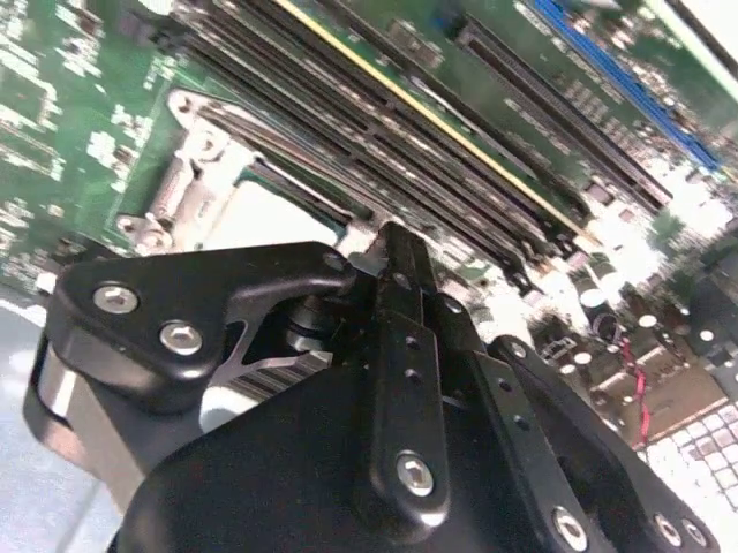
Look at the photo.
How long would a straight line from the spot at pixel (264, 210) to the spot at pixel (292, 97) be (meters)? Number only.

0.040

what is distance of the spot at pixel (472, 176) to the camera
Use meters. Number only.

0.157

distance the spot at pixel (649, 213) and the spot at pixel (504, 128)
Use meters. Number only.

0.065

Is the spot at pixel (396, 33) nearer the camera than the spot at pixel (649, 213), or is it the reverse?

spot at pixel (396, 33)

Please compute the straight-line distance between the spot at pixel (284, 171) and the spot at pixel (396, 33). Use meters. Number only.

0.056

